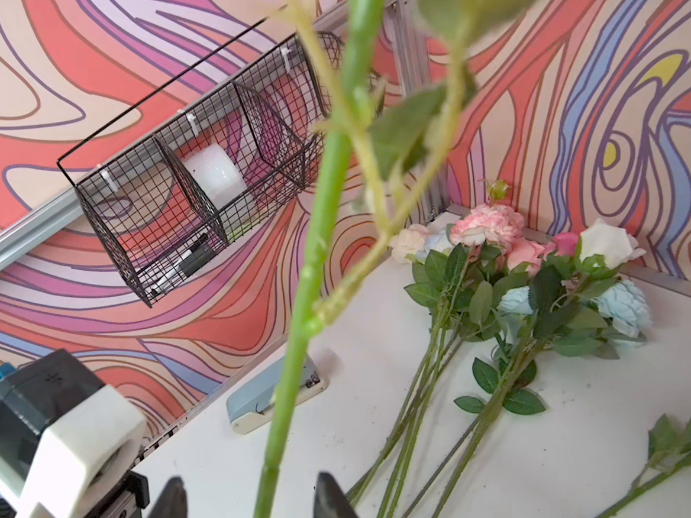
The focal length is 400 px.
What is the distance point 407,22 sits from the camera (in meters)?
0.66

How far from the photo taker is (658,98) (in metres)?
0.54

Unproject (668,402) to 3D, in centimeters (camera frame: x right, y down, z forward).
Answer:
(31.9, 14.0, 50.3)

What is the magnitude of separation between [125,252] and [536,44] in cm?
59.1

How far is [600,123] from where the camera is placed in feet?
1.96

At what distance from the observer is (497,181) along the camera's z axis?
0.73m

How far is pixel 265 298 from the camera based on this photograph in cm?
70.5

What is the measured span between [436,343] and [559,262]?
173 mm

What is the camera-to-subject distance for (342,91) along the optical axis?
0.242 ft

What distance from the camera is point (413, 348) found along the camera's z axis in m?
0.62

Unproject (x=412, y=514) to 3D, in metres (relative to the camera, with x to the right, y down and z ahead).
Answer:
(0.068, 0.262, 0.461)

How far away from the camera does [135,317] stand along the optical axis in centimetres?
56.0

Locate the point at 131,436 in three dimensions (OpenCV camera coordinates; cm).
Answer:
(-7.7, 6.0, 12.8)

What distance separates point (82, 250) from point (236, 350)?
32.2cm

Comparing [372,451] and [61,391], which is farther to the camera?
[372,451]

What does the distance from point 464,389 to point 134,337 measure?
478 mm

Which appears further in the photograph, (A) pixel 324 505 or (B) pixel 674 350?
(B) pixel 674 350

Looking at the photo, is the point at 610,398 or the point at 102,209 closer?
the point at 102,209

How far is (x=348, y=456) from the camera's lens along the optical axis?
519mm

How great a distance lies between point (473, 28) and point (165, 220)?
51.7cm

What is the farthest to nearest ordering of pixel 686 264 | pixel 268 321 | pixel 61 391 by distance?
pixel 268 321 → pixel 686 264 → pixel 61 391

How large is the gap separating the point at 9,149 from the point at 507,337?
2.151ft

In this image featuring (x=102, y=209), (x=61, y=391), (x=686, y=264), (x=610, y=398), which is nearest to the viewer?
(x=61, y=391)
